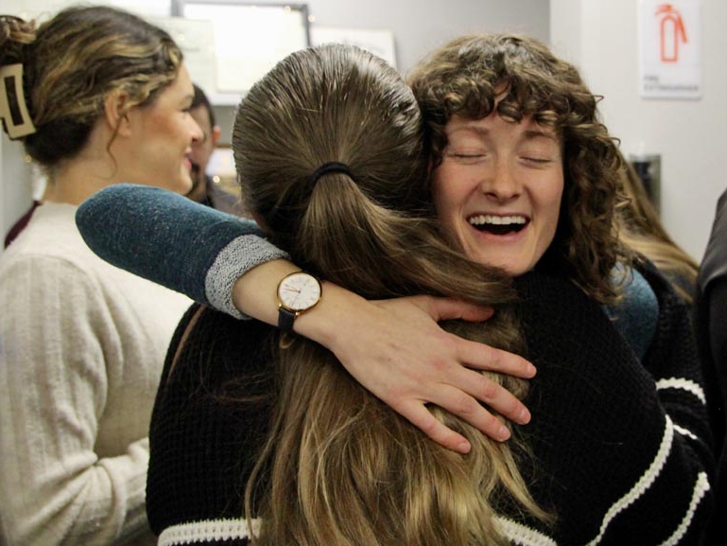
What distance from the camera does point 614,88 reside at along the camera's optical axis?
239cm

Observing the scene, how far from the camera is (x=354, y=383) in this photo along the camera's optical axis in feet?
2.87

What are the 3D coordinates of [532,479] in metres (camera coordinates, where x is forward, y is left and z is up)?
(0.84, -0.17, -0.21)

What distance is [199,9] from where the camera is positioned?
2848 millimetres

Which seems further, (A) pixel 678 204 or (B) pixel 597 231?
(A) pixel 678 204

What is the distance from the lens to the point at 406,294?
91 centimetres

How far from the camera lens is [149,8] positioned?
2733mm

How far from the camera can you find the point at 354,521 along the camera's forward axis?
2.57ft

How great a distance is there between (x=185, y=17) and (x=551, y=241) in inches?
82.0

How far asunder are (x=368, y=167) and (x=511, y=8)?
8.75 ft

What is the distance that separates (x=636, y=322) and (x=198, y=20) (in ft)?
6.51

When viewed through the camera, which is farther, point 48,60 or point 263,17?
point 263,17

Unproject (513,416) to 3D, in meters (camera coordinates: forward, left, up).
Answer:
(0.85, -0.16, -0.15)

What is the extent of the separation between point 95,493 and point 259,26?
2.02 meters

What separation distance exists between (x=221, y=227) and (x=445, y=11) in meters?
2.49

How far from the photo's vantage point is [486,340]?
898 millimetres

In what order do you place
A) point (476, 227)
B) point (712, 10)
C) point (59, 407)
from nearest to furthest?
1. point (476, 227)
2. point (59, 407)
3. point (712, 10)

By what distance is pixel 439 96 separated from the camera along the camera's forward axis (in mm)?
998

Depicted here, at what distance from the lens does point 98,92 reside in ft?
4.77

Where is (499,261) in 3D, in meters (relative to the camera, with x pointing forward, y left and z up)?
(0.98, -0.16, 0.01)

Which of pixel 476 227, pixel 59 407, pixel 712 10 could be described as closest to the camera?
pixel 476 227

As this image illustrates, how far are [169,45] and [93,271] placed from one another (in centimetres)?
49
